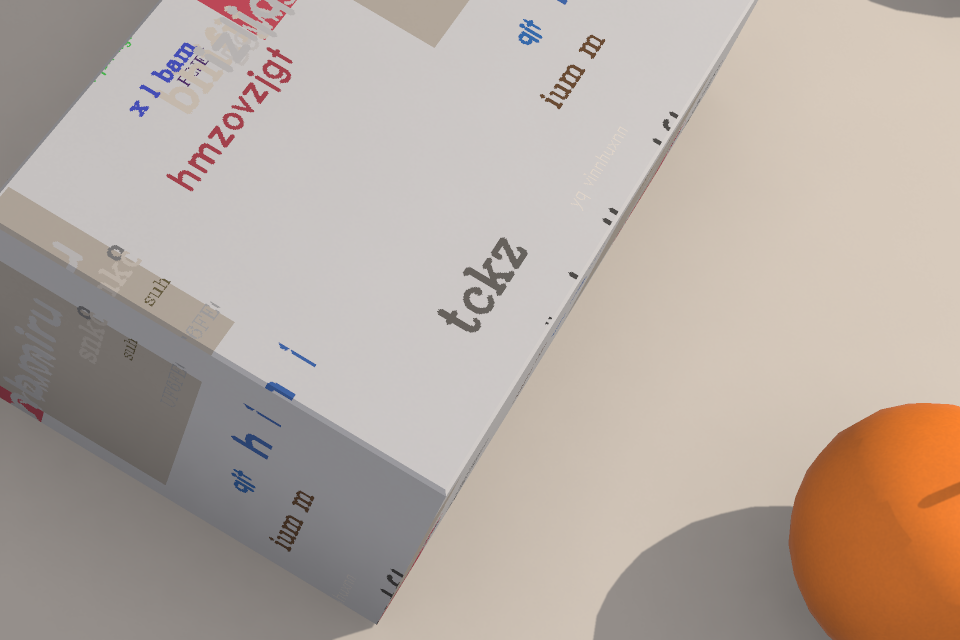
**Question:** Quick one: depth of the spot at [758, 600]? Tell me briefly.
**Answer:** Around 59.0 centimetres.

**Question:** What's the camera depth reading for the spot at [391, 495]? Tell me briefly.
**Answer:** Maybe 52.1 centimetres.

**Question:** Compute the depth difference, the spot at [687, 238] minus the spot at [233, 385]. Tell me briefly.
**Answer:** By about 12.2 centimetres.

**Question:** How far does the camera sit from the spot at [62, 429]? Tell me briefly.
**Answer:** Maybe 56.2 centimetres.

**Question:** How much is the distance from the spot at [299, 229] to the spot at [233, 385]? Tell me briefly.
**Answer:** They're about 3.8 centimetres apart.

